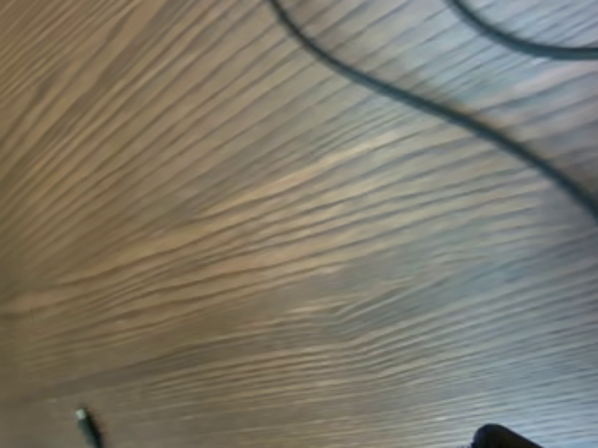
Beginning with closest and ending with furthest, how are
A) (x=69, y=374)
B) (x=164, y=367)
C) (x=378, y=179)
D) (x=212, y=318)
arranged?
(x=378, y=179)
(x=212, y=318)
(x=164, y=367)
(x=69, y=374)

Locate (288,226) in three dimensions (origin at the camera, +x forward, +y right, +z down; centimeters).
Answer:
(30.4, -0.7, 0.1)

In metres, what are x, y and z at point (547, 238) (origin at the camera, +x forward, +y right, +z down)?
(0.261, 0.101, 0.007)

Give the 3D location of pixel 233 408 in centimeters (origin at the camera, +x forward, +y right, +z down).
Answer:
(34.5, -4.0, 11.2)

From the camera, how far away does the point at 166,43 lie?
0.31 metres

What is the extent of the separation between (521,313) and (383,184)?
0.269 ft

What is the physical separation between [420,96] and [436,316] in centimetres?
10.2

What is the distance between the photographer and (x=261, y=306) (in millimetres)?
321

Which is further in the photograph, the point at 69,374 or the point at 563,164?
the point at 69,374

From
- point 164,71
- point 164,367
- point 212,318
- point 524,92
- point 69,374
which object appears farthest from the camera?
point 69,374

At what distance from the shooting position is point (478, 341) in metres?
0.28

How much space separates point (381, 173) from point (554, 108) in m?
0.07

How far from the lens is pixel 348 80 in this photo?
0.28m

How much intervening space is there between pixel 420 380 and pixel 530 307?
6.3 centimetres

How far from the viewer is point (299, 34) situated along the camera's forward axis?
0.28 meters

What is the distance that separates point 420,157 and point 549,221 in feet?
0.19

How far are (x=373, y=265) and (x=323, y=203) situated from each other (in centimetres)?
3.9

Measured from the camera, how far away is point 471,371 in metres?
0.29

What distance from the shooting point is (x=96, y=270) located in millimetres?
363

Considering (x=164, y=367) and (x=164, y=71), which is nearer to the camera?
(x=164, y=71)

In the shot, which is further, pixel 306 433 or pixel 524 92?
pixel 306 433

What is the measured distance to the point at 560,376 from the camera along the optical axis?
0.27 meters

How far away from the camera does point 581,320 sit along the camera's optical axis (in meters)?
0.26
